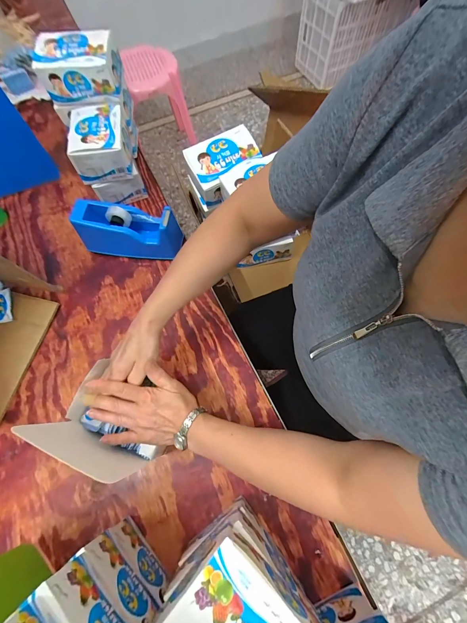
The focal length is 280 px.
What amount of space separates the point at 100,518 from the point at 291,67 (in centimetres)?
252.9

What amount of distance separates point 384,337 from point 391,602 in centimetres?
112.5

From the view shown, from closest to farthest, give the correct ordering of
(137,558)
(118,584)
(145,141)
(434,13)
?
(434,13)
(118,584)
(137,558)
(145,141)

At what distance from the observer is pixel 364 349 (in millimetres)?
244

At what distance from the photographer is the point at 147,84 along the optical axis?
1298 mm

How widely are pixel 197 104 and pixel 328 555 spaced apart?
2331mm

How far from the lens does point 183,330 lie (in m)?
0.556

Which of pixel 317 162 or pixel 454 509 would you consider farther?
pixel 317 162

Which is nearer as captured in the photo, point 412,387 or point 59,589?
point 412,387

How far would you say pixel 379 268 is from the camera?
0.219 m

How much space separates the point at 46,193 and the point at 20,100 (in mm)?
527

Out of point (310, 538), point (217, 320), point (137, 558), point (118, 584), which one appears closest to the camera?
point (118, 584)

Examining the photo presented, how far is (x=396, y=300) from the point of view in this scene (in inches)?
8.67

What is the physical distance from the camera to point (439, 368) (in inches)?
7.47

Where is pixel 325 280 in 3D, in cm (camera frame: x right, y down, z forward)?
(8.9, -3.0, 27.4)

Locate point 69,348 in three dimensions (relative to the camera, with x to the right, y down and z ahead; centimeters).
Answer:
(-32.3, 7.2, 55.7)

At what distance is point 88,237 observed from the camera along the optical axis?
592 millimetres

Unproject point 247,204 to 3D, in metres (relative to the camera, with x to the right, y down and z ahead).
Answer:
(0.017, -0.136, 0.360)

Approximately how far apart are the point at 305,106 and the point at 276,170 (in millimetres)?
807

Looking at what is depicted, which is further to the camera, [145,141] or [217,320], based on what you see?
[145,141]

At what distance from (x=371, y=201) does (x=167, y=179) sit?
1.659 metres

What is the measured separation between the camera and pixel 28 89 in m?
0.948

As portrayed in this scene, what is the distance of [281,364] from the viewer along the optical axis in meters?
0.621
